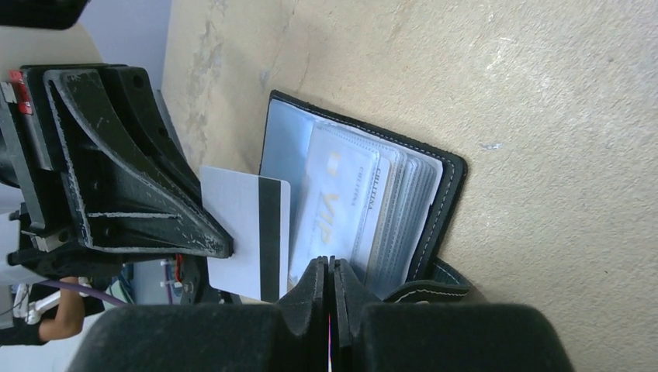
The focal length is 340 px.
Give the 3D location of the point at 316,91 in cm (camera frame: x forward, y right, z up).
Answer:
(20.3, -1.1, 5.9)

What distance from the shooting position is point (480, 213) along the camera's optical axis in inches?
4.82

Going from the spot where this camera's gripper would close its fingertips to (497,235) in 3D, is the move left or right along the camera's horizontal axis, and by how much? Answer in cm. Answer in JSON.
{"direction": "right", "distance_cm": 6.0}

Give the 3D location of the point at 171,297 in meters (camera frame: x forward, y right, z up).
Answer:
(0.483, -0.236, -0.155)

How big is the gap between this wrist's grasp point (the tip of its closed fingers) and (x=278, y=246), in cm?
5.6

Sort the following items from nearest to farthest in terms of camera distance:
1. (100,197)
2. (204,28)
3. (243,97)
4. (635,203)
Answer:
(635,203), (100,197), (243,97), (204,28)

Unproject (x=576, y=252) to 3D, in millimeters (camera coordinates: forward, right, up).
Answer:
(99, 72, -19)

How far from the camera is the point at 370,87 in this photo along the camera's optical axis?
16.7 centimetres

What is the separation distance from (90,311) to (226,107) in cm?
171.4

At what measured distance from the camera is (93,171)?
186 mm

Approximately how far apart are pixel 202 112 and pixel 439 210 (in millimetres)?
331

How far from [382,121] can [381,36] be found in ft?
0.133

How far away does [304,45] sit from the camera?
0.700ft

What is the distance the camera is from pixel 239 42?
29.6cm

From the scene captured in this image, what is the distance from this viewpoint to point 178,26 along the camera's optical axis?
0.462 meters

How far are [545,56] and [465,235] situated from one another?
0.216ft

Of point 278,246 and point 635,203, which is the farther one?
point 278,246

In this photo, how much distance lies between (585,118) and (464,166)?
0.040 meters

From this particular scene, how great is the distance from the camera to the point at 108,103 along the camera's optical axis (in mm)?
178

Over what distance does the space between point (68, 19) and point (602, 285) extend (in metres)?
0.263

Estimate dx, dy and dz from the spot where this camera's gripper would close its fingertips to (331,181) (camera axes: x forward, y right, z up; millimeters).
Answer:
(16, 1, 40)

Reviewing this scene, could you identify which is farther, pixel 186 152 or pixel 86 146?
pixel 186 152

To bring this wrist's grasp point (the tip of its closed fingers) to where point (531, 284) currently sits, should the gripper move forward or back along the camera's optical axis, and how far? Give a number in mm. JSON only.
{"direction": "back", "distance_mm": 37}

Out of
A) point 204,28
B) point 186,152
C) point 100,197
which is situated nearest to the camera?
point 100,197

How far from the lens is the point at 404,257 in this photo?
13.9 cm

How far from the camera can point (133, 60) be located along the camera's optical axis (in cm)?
53.7

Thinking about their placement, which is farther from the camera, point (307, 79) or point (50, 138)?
point (307, 79)
